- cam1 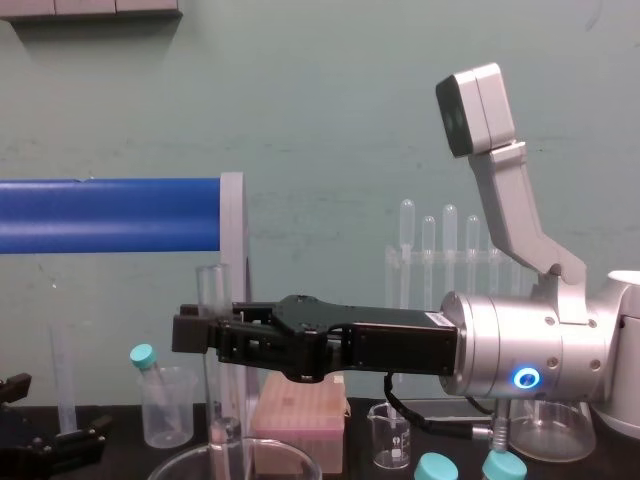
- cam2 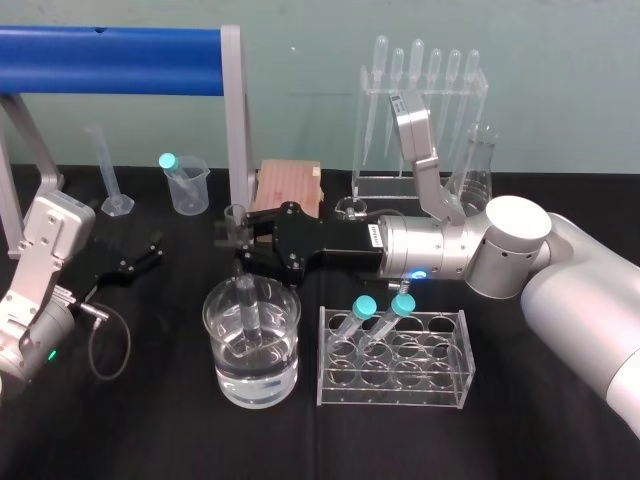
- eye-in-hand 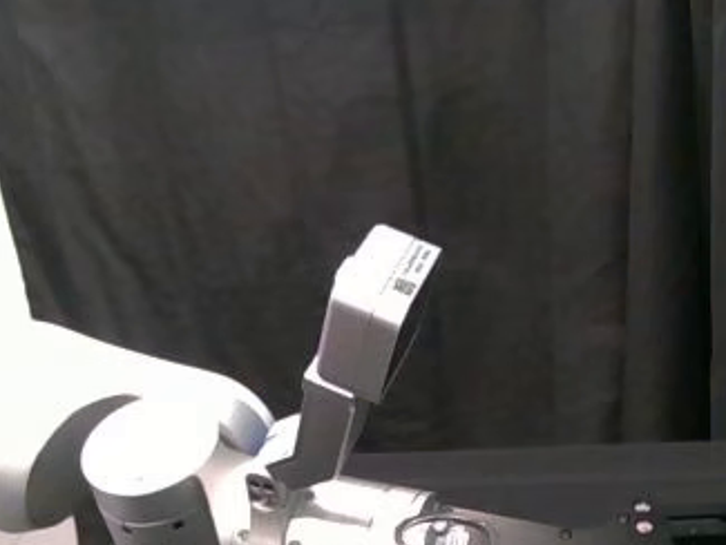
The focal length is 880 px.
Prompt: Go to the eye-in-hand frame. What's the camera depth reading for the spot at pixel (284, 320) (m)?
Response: roughly 1.306 m

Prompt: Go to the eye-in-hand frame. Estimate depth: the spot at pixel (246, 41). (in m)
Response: roughly 1.221 m

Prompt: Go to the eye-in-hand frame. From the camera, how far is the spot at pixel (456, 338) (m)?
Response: roughly 1.227 m

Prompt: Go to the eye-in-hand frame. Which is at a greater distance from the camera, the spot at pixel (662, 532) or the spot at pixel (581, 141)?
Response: the spot at pixel (581, 141)

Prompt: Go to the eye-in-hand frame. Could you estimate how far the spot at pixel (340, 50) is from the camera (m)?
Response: roughly 1.184 m

